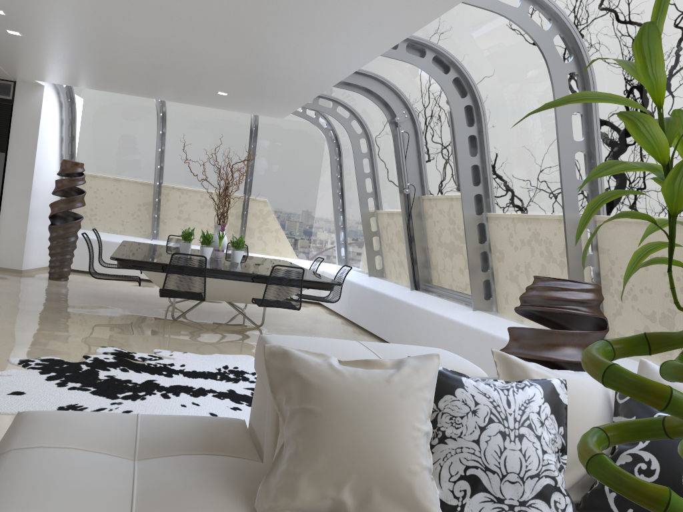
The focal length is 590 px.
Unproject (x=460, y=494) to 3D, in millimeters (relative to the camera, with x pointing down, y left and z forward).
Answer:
(741, -370, 1838)

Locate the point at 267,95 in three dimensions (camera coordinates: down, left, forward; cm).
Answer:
(-201, 92, 740)

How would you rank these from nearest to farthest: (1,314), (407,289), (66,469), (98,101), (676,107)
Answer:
1. (66,469)
2. (676,107)
3. (1,314)
4. (407,289)
5. (98,101)

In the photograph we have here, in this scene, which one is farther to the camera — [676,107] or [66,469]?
[676,107]

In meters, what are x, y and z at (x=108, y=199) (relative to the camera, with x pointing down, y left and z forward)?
(-1.00, 4.10, 10.41)

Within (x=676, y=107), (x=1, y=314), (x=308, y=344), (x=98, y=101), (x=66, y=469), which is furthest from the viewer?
(x=98, y=101)

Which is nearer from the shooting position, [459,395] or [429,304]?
[459,395]

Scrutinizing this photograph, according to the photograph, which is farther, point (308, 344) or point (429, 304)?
point (429, 304)

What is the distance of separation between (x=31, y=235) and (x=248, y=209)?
3.49m

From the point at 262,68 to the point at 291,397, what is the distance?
4.94 metres

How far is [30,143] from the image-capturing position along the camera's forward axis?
9046mm

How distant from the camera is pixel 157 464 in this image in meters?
1.99

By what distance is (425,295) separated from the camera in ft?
23.5

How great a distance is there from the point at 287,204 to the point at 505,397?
8854 mm

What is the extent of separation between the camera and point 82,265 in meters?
10.1

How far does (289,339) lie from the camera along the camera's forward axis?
250 centimetres

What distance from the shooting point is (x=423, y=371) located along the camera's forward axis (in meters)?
1.96

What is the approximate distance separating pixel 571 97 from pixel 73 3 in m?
5.36

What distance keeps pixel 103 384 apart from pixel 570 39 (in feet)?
13.9

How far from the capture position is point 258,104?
8.08 m

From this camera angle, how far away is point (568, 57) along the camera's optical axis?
14.9ft

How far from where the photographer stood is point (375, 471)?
1722mm

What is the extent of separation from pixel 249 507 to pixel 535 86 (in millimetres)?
4377
